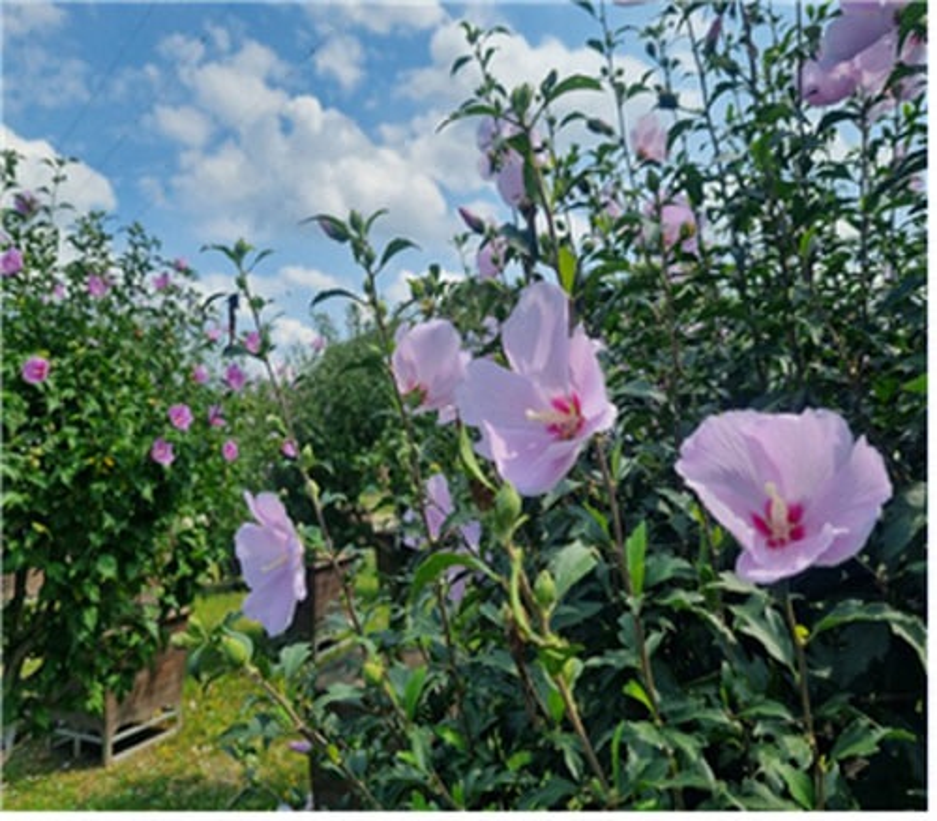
- the hibiscus petal at (853,501) depth from viewpoint (inches): 20
- the green leaf at (879,615) camera depth (inches): 23
- camera-to-green stem at (804,700) distance (inches): 23
- the spot at pixel (752,201) depth (inches): 32
- distance from the green leaf at (879,615) to the pale pink blossom at (536,394) (inches): 8
- camera depth of the pale pink blossom at (536,394) (inches): 23
- camera depth of the spot at pixel (570,383) (inches): 23
